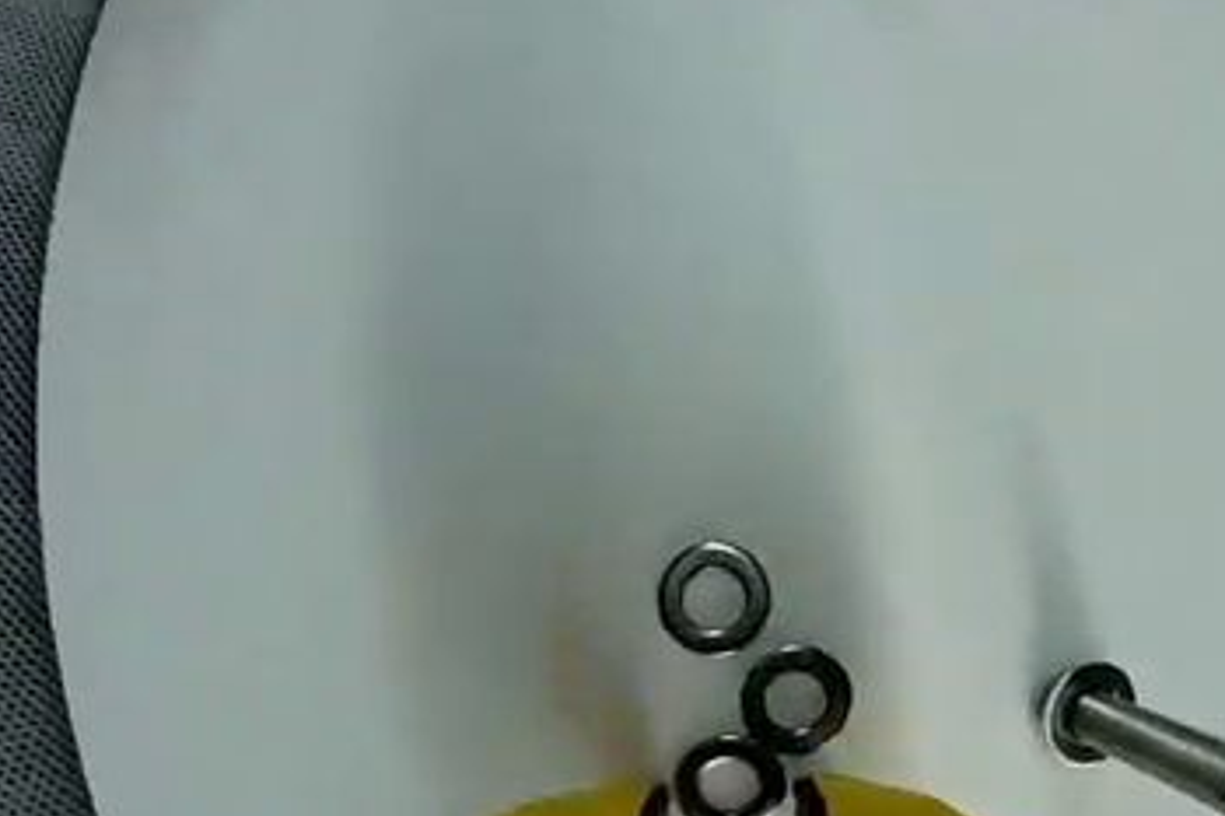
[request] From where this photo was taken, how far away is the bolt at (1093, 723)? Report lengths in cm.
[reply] 11.0 cm
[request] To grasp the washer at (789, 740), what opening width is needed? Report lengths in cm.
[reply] 1.9 cm
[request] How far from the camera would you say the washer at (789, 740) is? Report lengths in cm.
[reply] 12.4 cm
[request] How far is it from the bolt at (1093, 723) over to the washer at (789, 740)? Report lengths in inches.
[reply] 2.1 in
